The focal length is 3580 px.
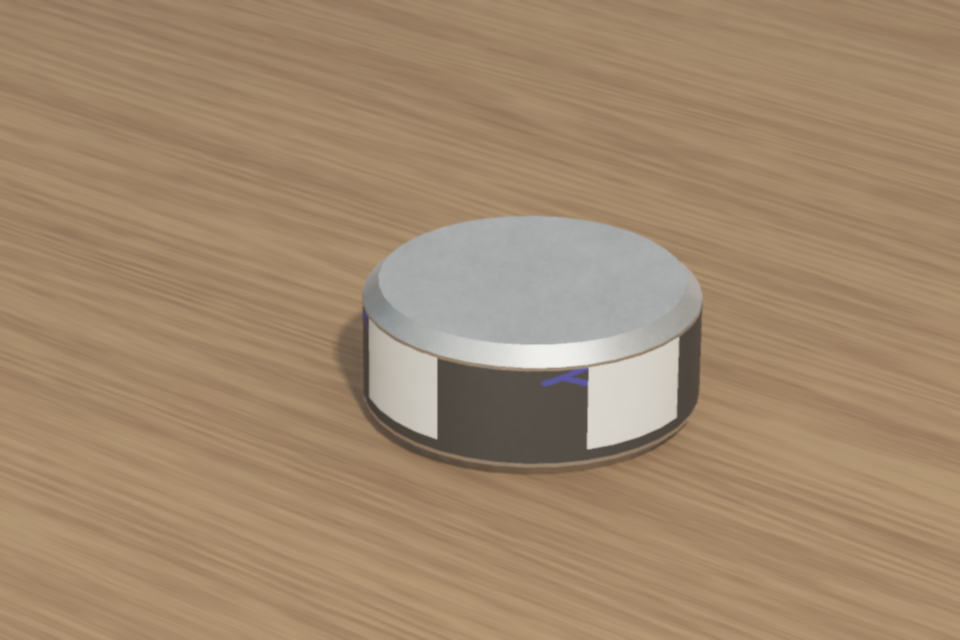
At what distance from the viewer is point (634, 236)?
91.7 cm

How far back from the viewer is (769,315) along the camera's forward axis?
956 millimetres

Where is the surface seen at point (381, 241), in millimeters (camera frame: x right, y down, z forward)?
(-27, -22, 999)

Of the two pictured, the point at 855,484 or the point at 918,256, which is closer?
the point at 855,484

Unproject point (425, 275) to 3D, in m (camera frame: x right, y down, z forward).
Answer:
(-0.014, -0.011, 0.895)

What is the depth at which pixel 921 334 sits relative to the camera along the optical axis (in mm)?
946

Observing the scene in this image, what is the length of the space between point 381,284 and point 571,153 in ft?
0.589

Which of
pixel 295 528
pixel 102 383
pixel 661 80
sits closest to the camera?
pixel 295 528

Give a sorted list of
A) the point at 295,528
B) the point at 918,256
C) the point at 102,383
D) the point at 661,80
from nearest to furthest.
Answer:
1. the point at 295,528
2. the point at 102,383
3. the point at 918,256
4. the point at 661,80

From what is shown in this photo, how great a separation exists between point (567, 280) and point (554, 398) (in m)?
0.043

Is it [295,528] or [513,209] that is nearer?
[295,528]

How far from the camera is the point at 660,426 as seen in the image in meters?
0.879

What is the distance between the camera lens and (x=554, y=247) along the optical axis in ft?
2.986

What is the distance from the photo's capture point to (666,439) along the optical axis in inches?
35.07

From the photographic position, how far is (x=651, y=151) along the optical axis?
41.66 inches

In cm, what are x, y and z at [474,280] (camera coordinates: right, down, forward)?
(-0.1, -1.0, 89.2)

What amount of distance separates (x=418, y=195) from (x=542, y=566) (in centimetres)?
21.9

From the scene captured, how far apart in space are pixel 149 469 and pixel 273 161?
0.195 m

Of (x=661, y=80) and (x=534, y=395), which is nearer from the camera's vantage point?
(x=534, y=395)

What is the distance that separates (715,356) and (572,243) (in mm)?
52

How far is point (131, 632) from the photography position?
2.639 ft

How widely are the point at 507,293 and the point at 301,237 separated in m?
0.130

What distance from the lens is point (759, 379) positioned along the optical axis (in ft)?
3.023
